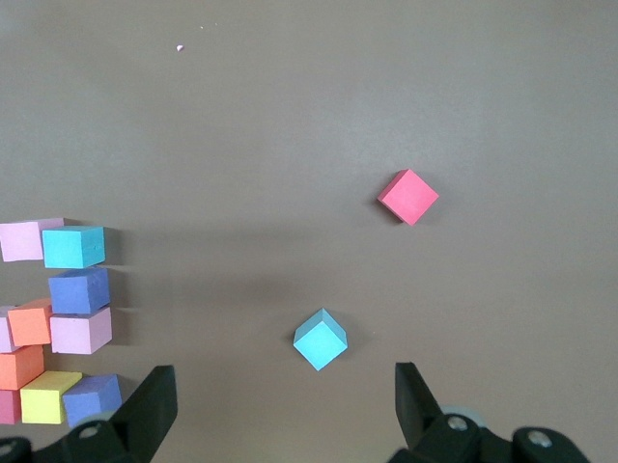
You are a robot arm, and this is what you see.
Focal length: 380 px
[request] Sweeping the purple block at (x=20, y=236) farther from the light blue block at (x=321, y=340): fingers go on which side of the purple block at (x=20, y=236), left or right, in the camera view?
[reply] right
[request] To avoid crossing, the arm entering from the image's right edge should take which object, the light blue block at (x=321, y=340) or the orange block at (x=20, y=366)?
[reply] the light blue block
